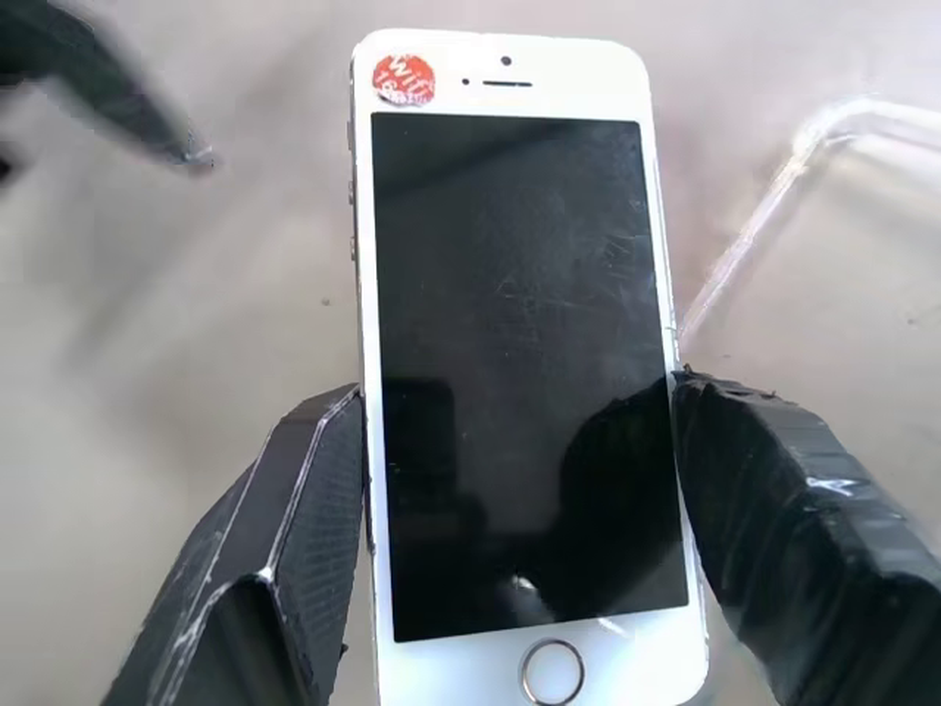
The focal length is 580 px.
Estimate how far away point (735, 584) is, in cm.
7.7
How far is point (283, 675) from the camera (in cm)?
6.2
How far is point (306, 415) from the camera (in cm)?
8.2
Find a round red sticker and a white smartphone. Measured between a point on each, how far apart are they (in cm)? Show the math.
Round red sticker: at (403, 77), depth ≈ 10.5 cm
White smartphone: at (537, 580), depth ≈ 9.1 cm
Difference in the image plane ≈ 8.9 cm
Depth difference = 10.5 - 9.1 = 1.4 cm
Total distance = √(difference in the image plane² + depth difference²) = √(8.9² + 1.4²) = 9.0 cm
